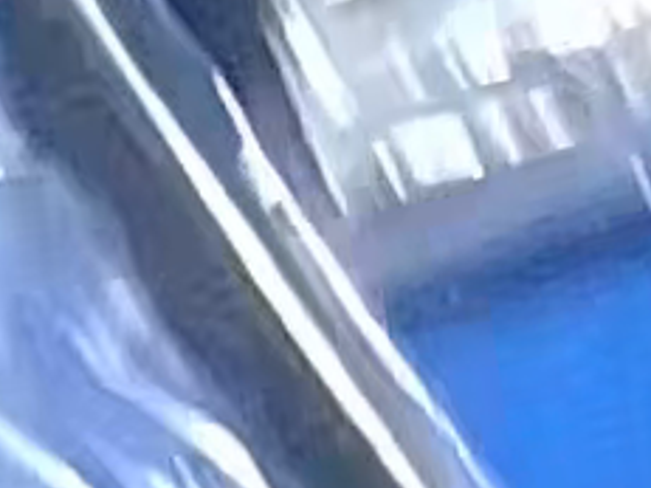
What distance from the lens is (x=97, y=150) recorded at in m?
0.522

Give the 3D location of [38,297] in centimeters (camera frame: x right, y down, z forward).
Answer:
(-7.2, 1.3, 50.3)

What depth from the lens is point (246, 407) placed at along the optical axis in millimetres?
487

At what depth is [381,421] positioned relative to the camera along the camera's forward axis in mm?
464

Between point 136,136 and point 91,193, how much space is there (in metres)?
0.019

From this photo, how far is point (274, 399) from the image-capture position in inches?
19.09

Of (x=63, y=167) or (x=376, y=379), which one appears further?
(x=63, y=167)

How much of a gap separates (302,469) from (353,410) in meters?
0.021

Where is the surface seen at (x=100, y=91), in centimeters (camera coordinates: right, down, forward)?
(-5.9, -4.0, 52.5)

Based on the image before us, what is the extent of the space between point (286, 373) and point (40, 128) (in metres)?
0.101

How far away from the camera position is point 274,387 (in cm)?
48.5

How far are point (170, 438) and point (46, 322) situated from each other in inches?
1.80

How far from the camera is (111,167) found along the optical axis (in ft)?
1.704

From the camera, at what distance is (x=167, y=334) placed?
0.498 metres

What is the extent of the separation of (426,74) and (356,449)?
0.092m

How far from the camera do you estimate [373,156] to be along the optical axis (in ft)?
1.574

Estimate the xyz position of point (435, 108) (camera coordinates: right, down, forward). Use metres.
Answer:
(0.026, -0.032, 0.479)

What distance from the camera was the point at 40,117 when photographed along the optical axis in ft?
1.732

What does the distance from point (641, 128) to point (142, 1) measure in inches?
5.34
